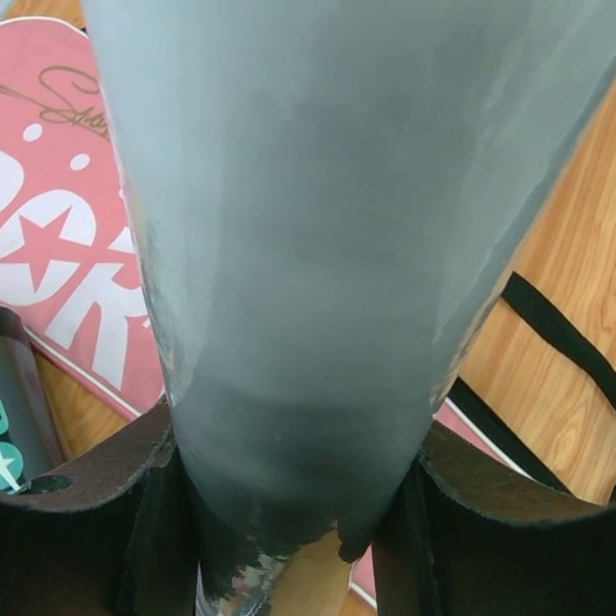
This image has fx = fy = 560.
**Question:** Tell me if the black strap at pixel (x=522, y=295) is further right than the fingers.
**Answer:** Yes.

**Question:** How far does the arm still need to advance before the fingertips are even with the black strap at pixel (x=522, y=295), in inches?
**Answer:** 5.8 inches.

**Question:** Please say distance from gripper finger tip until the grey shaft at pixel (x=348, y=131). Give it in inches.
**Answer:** 4.2 inches.

